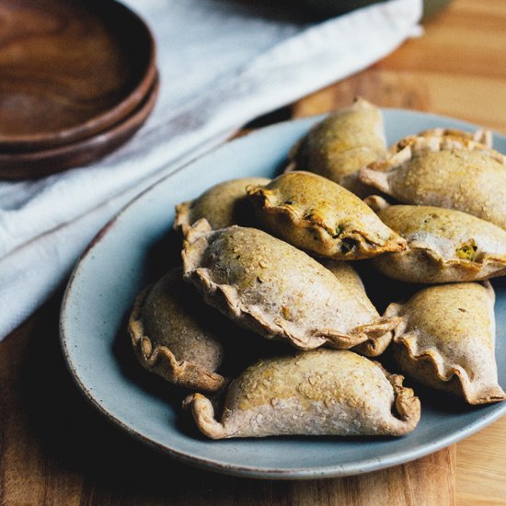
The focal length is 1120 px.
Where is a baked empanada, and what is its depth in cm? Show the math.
Pixel: (312, 399)
Opposite edges: (187, 405), (417, 397)
Size in pixels = √((417 − 187)² + (405 − 397)²) = 230 px
Actual size ≈ 12.0 cm
Distance from the camera = focal length × actual size / size in pixels = 1120 × 12.0 / 230 = 58.4 cm
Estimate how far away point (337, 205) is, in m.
0.624
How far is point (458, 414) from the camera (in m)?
0.600
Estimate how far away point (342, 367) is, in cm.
59.0
